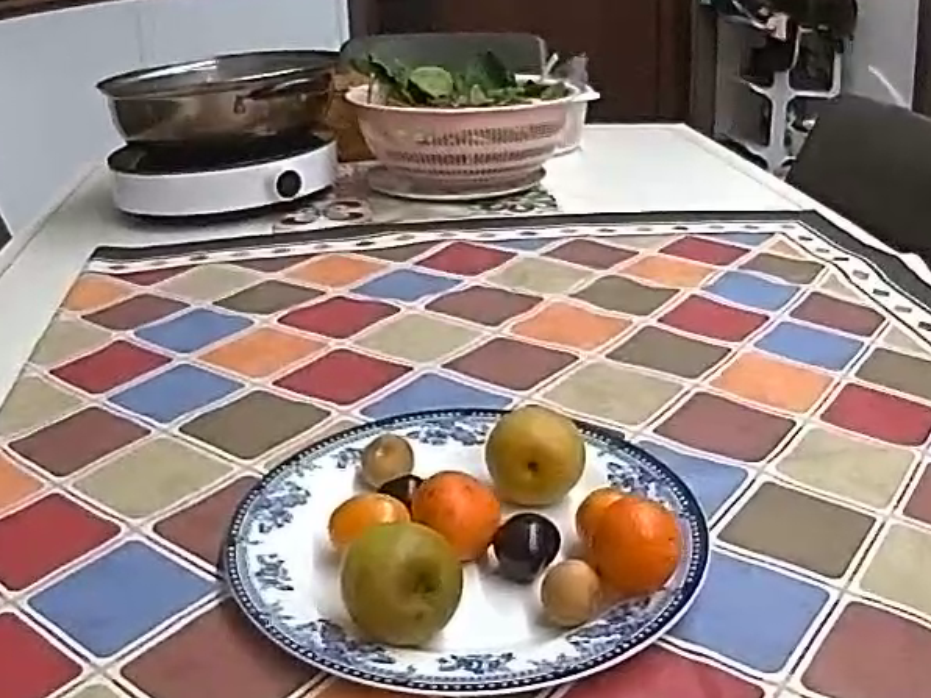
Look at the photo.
| width across the green apple located at column 399, row 570 | 4.7 cm |
| distance camera to the blue-and-white plate | 42.6 cm |
| the green apple located at column 399, row 570 distance from lens | 36.5 cm |
